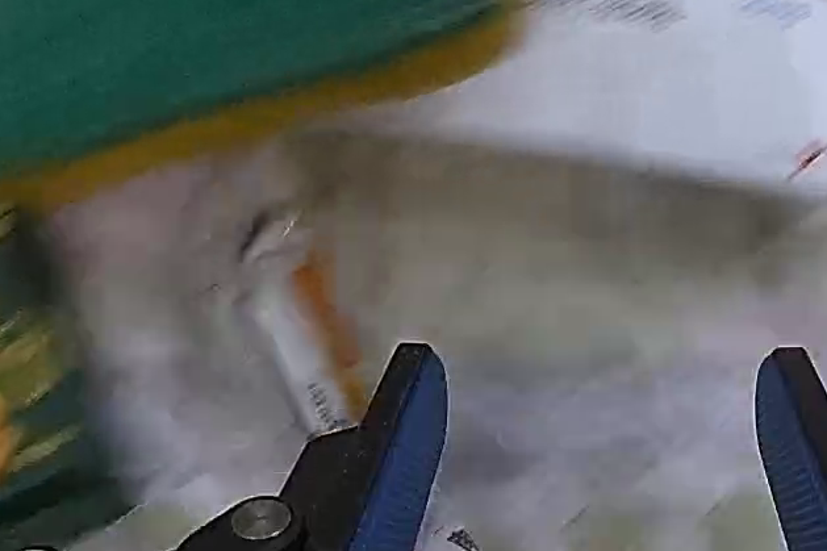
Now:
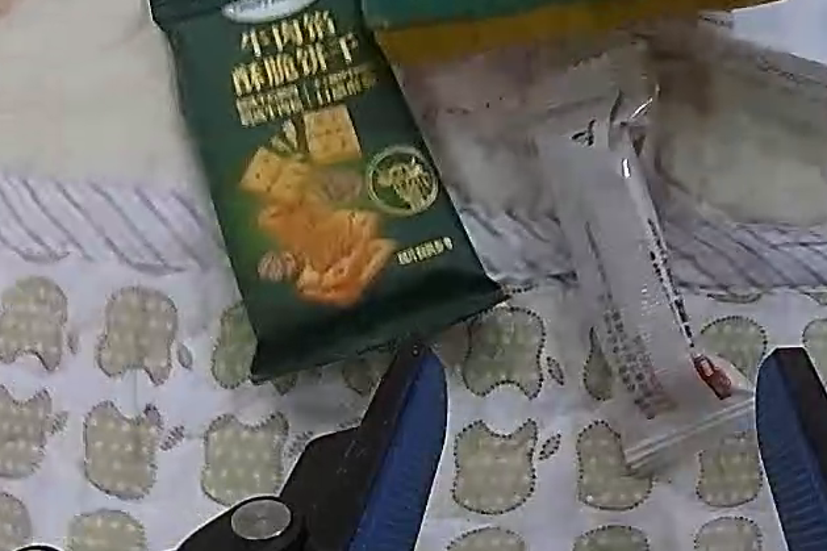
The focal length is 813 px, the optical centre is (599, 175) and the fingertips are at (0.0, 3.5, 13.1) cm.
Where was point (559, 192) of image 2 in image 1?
[236, 349]
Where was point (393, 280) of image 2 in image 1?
[11, 483]
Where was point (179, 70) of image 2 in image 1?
out of view
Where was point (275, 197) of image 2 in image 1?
out of view
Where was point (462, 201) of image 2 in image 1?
[116, 368]
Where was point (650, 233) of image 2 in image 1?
[314, 406]
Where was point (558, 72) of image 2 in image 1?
[226, 193]
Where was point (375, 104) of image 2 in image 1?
[15, 254]
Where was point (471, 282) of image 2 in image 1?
[98, 485]
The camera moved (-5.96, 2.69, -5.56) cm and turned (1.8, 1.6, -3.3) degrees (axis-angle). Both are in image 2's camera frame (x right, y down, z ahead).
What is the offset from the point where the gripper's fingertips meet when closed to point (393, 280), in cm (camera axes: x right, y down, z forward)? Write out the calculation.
Same point in image 1: (11, 483)
Lens distortion: too large to triangulate
Estimated depth ≈ 14.9 cm
Right of the camera = (x − centre x) × depth / focal length = (393 − 599) × 14.9 / 813 = -3.8 cm
Down from the camera = (y − centre y) × depth / focal length = (280 − 175) × 14.9 / 813 = 1.9 cm
From the fingertips = (right, down, depth) − fingertips = (-3.8, 1.9, 14.9) − (0.0, 3.5, 13.1) = (-3.8, -1.6, 1.8) cm
Between the fingers? no
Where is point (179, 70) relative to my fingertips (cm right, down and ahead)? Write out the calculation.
Same point in image 1: out of view, so can't triangulate
Estimated depth ≈ 15.7 cm
Right of the camera ≈ -9.0 cm
Down from the camera ≈ -2.3 cm
From the fingertips = (right, down, depth) − fingertips = (-9.0, -2.3, 15.7) − (0.0, 3.5, 13.1) = (-9.0, -5.8, 2.6) cm
Between the fingers? no
